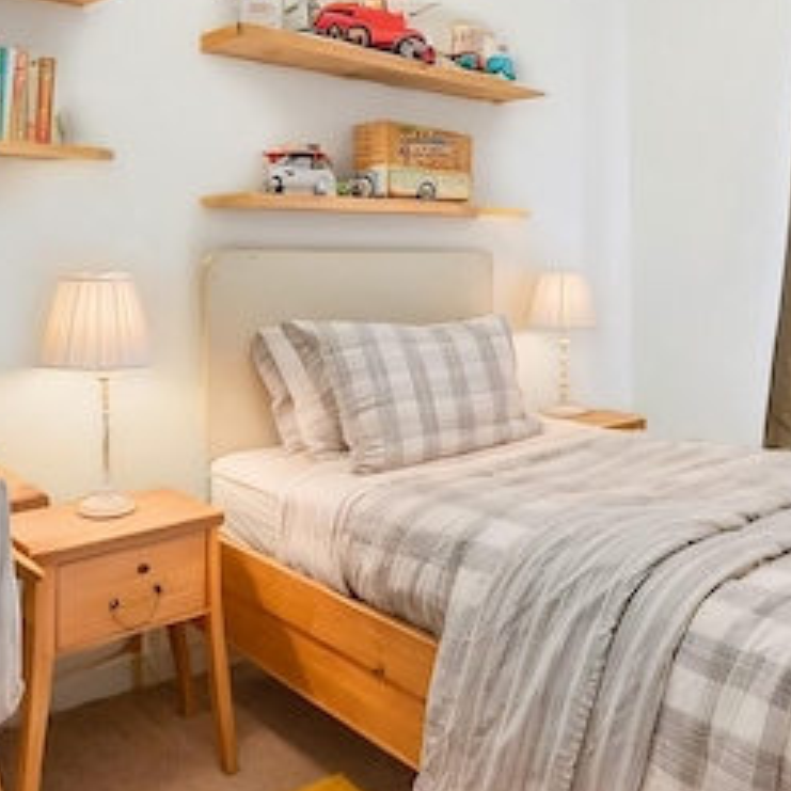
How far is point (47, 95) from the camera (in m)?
2.303
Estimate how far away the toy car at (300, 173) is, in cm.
284.2
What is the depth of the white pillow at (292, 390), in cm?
268.4
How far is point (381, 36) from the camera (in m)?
2.965
